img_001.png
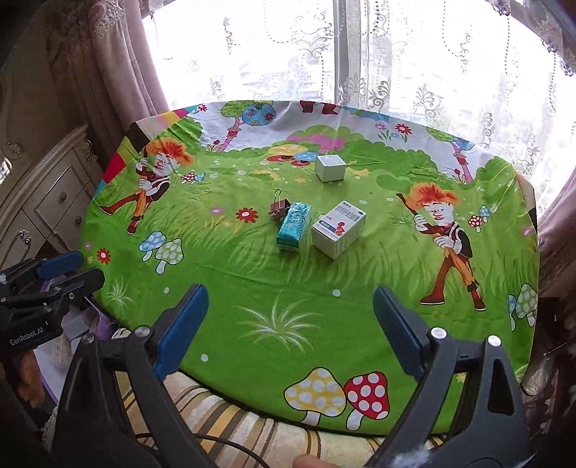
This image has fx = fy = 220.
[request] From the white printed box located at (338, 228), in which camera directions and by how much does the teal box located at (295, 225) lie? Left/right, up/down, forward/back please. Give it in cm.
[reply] left: 5.4 centimeters, up: 0.4 centimeters, forward: 2.6 centimeters
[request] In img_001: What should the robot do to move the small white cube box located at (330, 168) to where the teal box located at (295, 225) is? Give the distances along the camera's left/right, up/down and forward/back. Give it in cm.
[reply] left: 6.5 centimeters, down: 10.0 centimeters, back: 8.1 centimeters
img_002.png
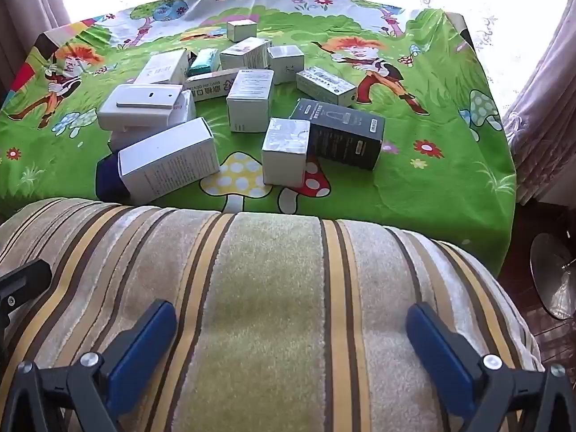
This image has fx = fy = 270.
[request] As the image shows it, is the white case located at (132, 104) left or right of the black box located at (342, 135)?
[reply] left
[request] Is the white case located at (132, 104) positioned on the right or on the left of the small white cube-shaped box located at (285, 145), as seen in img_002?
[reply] left
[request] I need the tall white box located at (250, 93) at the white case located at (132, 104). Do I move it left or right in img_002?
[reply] left
